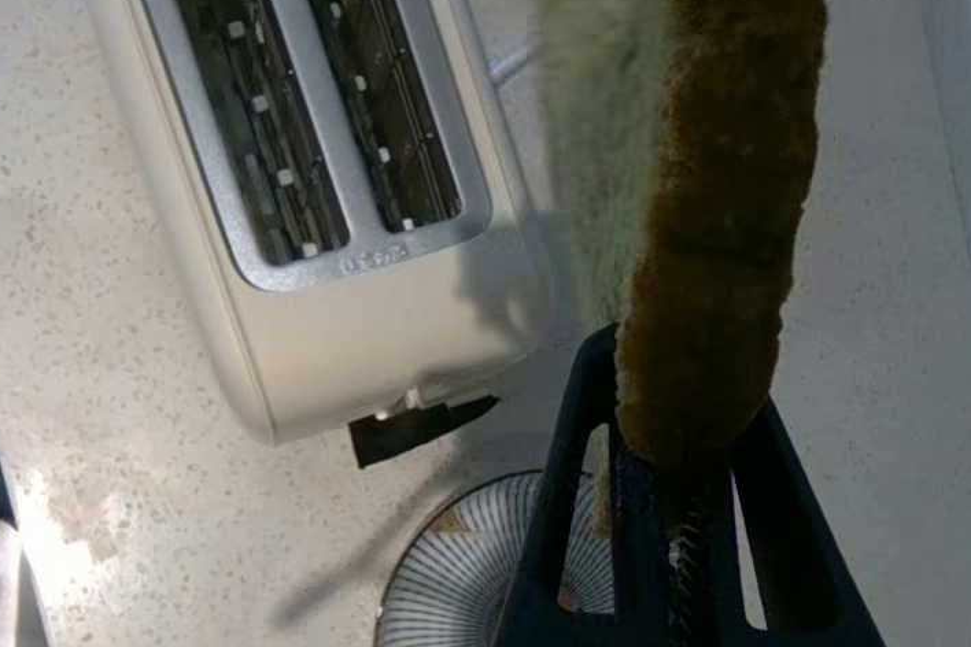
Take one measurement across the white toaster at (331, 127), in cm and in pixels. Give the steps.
Physical span ≈ 12.4 cm
Endpoints: (151, 187), (487, 77)
Span in pixels = sqrt((487 - 151)^2 + (187 - 77)^2) = 354 px
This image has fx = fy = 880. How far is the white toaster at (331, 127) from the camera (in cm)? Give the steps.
Depth = focal length * physical span / span in pixels = 880 * 12.4 / 354 = 30.8 cm
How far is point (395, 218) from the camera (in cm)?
31.9
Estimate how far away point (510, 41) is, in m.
0.50
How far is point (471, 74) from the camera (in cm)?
32.4
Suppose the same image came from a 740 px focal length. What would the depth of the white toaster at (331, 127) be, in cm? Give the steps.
Depth = focal length * physical span / span in pixels = 740 * 12.4 / 354 = 25.9 cm
